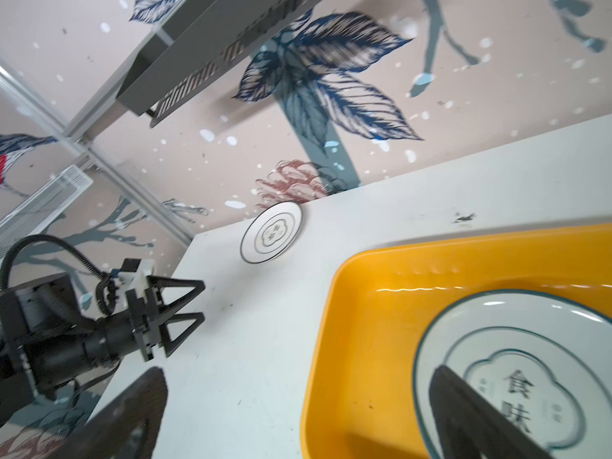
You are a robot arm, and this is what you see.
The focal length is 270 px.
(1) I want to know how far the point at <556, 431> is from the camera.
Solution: Approx. 0.208 m.
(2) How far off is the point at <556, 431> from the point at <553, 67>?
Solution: Approx. 0.437 m.
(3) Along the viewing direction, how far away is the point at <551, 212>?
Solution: Approx. 0.356 m.
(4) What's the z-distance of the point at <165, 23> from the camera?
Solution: Approx. 0.407 m.
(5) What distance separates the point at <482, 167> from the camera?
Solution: Approx. 0.458 m.
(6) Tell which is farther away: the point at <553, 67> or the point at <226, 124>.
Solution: The point at <226, 124>.
